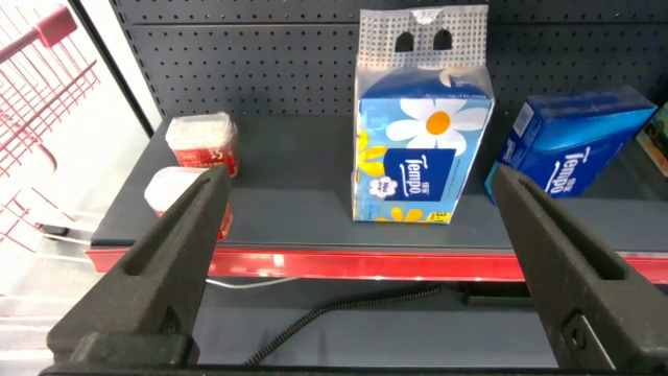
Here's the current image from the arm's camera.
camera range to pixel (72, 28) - 19.3 in
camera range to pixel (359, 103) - 13.4 in
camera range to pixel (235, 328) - 30.6 in
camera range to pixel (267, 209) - 19.7 in
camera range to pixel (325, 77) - 23.4 in
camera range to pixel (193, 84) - 23.8 in
